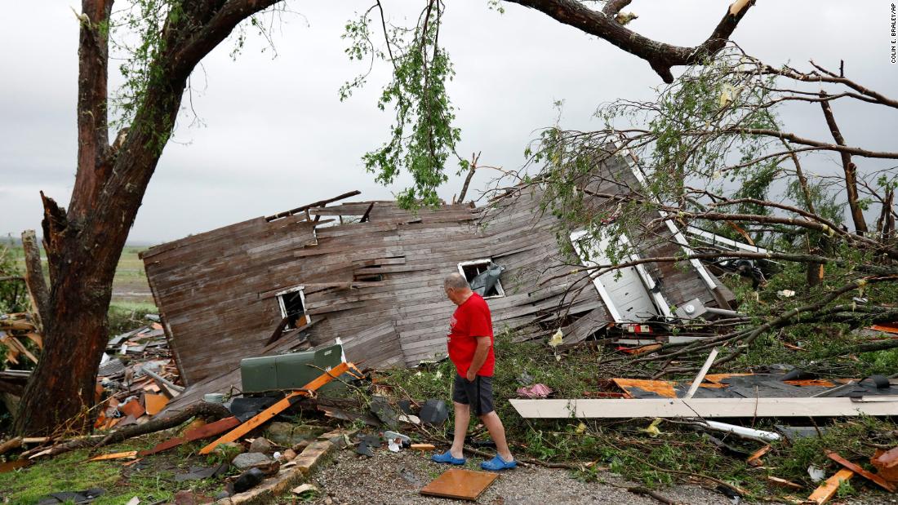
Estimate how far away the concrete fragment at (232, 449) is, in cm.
579.3
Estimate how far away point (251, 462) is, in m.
5.441
